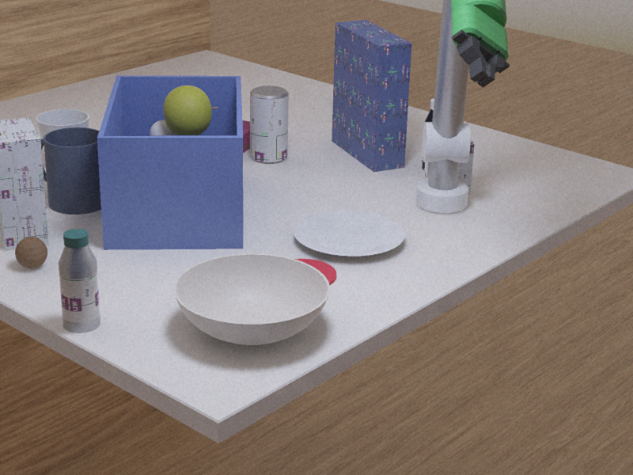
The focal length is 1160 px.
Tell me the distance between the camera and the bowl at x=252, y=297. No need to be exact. 1.5 m
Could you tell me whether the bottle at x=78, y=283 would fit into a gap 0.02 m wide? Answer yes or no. no
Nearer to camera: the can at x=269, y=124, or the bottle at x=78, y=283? the bottle
